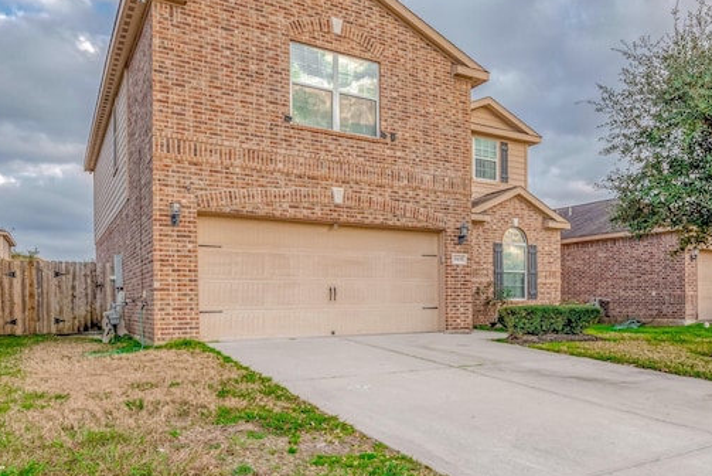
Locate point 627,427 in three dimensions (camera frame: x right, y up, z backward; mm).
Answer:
(2261, -1573, -4675)

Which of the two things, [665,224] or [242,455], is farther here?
[665,224]

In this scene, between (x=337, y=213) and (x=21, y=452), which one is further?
(x=337, y=213)

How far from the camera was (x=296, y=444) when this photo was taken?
12.7 ft

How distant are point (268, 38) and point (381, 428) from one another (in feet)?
24.4

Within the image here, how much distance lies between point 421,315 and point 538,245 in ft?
20.1

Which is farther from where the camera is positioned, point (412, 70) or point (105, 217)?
point (105, 217)

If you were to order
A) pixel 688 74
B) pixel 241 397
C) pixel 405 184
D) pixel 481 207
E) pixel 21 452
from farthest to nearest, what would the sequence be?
pixel 481 207, pixel 405 184, pixel 688 74, pixel 241 397, pixel 21 452

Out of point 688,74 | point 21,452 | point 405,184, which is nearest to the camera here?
point 21,452

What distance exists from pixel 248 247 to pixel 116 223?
513cm

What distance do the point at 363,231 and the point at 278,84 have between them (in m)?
3.24

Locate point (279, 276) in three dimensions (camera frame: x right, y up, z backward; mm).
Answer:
(-1400, -703, -9669)

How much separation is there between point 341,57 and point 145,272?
5485 millimetres

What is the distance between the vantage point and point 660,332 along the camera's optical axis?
14.0 meters

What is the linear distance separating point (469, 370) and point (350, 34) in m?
6.81

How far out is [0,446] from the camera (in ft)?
11.5

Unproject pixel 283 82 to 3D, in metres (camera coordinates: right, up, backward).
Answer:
(-1.32, 2.83, -9.56)

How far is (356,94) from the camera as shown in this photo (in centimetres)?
1043

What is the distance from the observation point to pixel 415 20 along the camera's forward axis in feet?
36.1

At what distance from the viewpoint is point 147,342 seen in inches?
342

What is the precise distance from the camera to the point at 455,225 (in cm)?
1143

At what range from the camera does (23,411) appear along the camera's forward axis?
4422mm

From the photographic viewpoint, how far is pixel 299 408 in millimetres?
4790
